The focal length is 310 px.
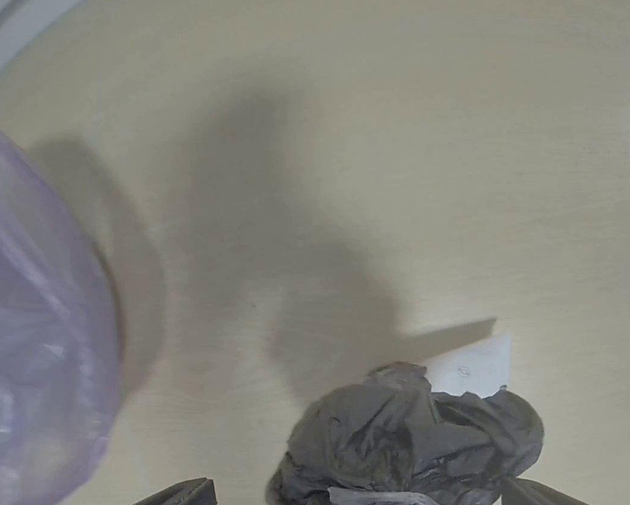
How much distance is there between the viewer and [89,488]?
0.248 m

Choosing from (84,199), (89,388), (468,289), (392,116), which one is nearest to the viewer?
(89,388)

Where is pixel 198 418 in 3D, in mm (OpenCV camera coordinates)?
(-104, 135, 235)

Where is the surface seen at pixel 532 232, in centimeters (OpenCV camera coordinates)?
(16.2, -2.2, 20.7)

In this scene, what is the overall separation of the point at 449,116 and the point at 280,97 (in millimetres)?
136

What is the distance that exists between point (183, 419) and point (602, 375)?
0.364 metres

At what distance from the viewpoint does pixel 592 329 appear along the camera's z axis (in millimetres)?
187

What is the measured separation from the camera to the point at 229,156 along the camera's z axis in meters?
0.259

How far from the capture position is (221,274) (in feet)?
0.810

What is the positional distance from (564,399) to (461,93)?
26.2 cm

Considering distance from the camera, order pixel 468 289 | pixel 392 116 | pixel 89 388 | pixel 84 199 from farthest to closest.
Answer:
pixel 84 199 → pixel 392 116 → pixel 468 289 → pixel 89 388

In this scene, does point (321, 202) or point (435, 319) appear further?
point (321, 202)

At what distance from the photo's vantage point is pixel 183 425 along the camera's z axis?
237mm

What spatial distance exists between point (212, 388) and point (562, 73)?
0.411m

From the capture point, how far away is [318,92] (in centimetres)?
25.3

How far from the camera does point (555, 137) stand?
213mm

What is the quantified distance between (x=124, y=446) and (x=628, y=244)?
1.641 feet

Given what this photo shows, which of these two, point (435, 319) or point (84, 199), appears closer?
point (435, 319)

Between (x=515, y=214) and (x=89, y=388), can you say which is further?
(x=515, y=214)

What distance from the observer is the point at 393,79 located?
243mm

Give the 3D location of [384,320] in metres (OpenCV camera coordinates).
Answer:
(0.050, 0.049, 0.219)

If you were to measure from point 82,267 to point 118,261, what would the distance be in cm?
10.9

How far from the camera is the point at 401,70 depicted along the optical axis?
243 millimetres
